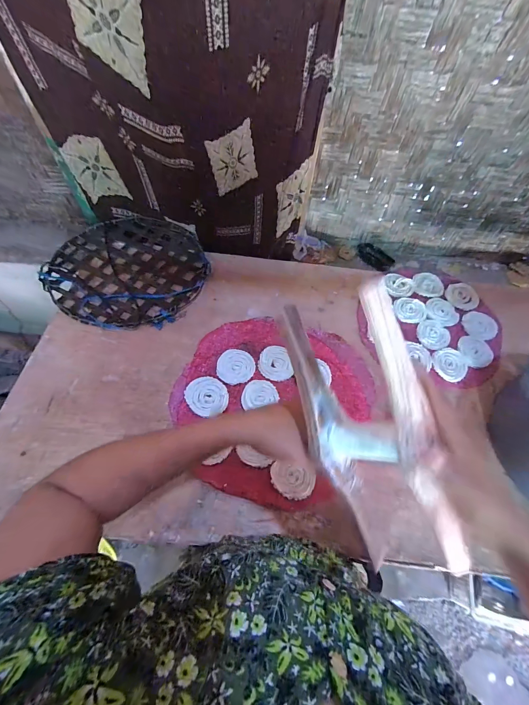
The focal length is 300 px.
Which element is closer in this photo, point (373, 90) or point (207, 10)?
point (207, 10)

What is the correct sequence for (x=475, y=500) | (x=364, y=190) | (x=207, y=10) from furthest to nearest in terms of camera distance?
1. (x=364, y=190)
2. (x=207, y=10)
3. (x=475, y=500)

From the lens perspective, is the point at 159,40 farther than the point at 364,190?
No

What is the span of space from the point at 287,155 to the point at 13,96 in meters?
0.690

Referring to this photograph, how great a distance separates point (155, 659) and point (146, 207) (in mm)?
878

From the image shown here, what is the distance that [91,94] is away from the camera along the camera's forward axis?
0.568m

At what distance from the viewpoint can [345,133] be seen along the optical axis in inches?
27.25

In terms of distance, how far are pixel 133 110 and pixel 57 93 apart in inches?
5.75

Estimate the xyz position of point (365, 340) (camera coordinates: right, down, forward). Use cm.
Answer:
(23.5, -2.7, 68.6)

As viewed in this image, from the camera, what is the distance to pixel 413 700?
19.9cm

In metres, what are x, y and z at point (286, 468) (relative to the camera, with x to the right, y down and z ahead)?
(0.039, 0.203, 0.517)

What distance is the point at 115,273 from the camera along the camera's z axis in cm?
72.8

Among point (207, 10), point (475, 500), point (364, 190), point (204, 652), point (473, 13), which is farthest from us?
point (364, 190)

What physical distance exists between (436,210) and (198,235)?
26.57 inches

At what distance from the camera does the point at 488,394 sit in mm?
625

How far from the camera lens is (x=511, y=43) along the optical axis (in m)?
0.536

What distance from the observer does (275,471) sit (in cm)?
51.3

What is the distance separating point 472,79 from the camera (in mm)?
586

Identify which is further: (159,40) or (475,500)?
(159,40)

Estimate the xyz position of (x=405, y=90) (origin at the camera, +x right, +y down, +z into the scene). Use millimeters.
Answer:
(293, -544, 614)

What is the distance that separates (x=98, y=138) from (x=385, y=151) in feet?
2.172

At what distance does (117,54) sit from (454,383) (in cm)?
88.2

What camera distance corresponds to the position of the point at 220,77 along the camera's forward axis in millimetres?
515
